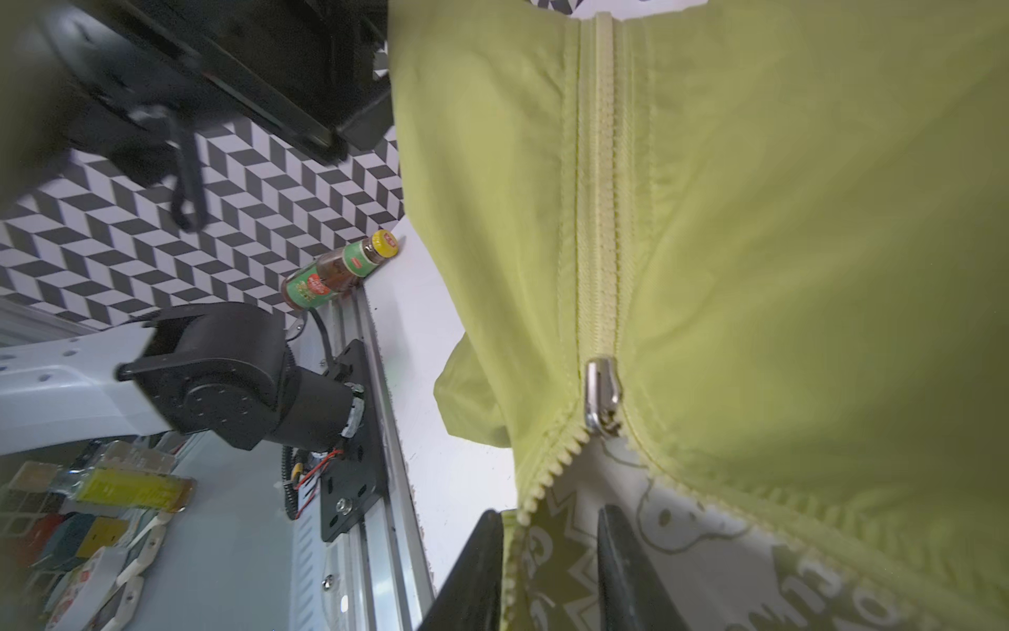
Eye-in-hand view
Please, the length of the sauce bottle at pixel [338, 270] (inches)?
Roughly 7.1 inches.
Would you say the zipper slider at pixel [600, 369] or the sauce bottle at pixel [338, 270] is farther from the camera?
The sauce bottle.
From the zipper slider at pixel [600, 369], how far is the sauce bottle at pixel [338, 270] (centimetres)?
Roughly 47.2 centimetres.
